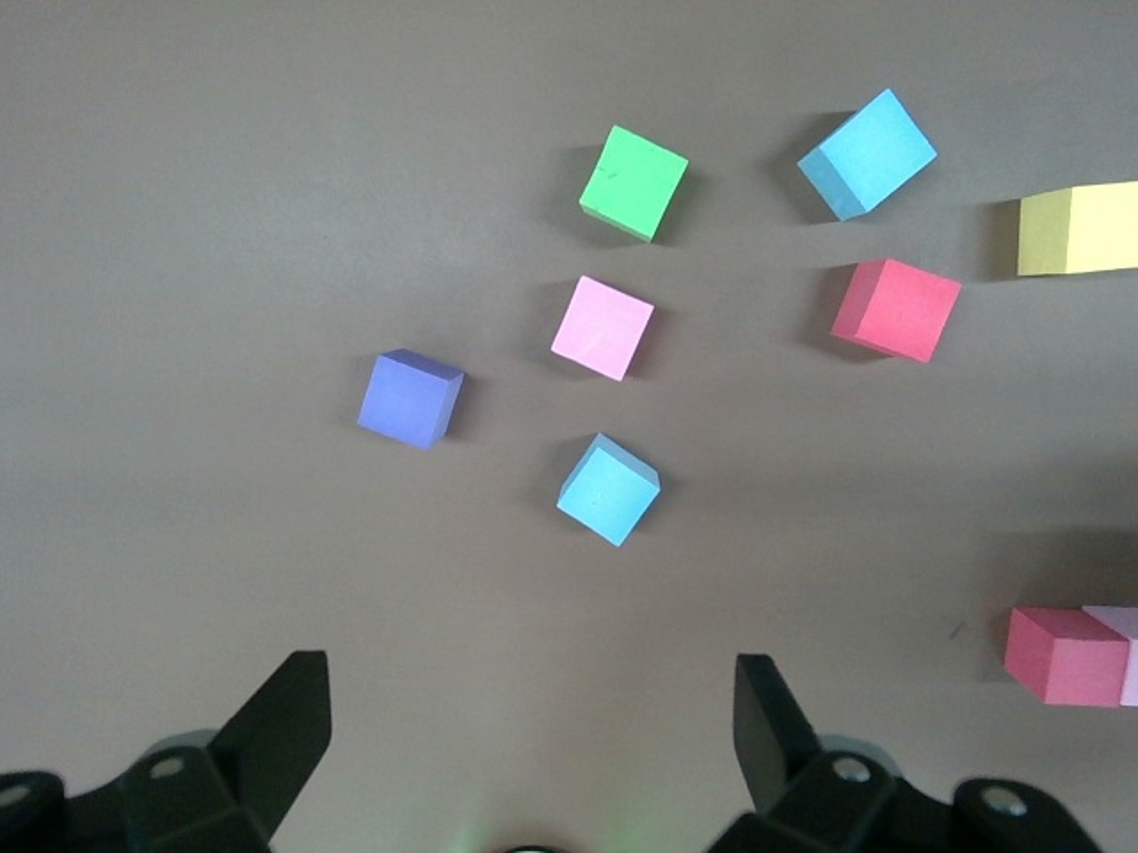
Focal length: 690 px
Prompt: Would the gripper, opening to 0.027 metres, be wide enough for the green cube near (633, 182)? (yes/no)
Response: no

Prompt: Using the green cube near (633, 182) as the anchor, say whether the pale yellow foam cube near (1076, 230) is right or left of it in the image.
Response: right

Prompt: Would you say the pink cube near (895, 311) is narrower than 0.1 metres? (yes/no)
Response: yes

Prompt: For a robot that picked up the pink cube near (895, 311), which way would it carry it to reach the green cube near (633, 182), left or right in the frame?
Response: left

